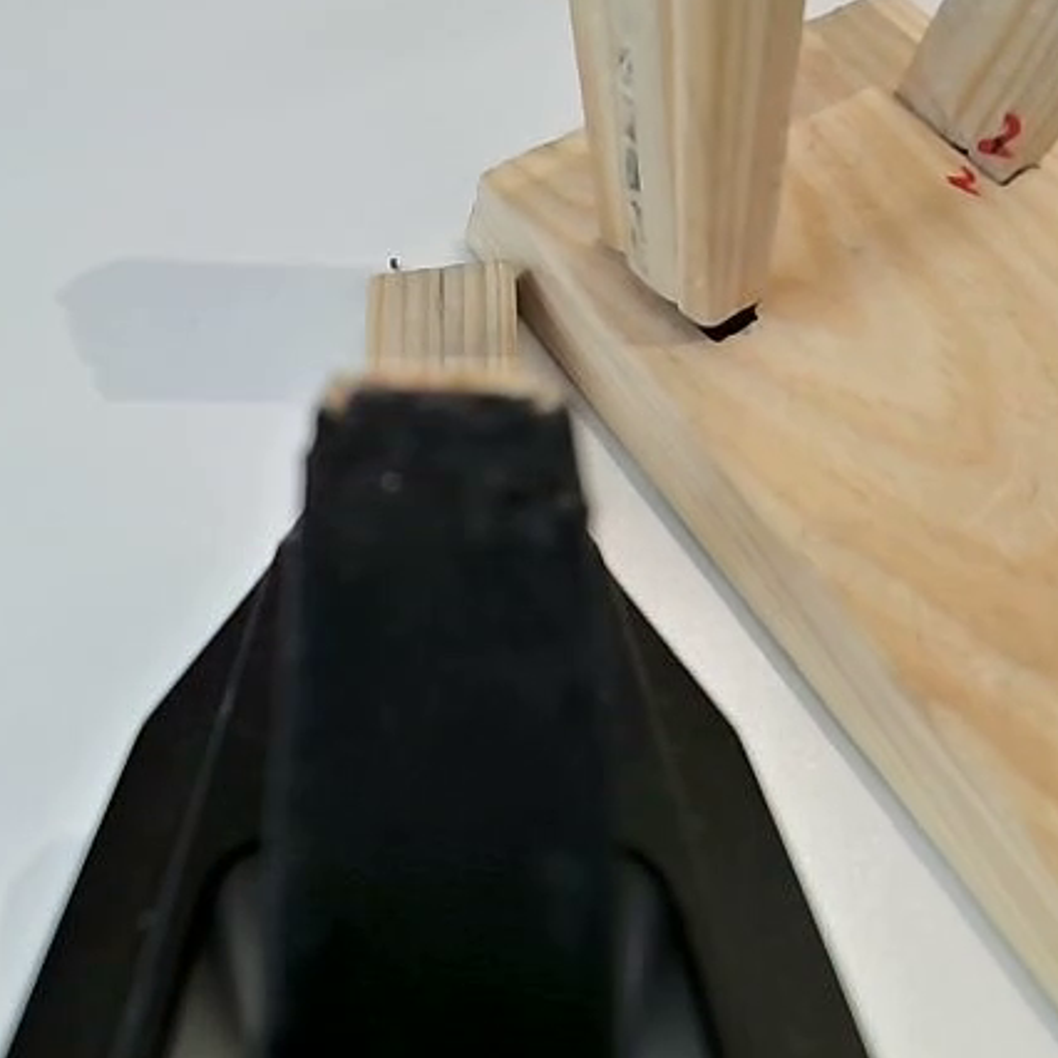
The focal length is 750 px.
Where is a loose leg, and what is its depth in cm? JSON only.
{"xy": [445, 311], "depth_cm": 16.5}
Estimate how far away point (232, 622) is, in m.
0.079
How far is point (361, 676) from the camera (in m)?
0.065
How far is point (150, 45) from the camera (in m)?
0.236
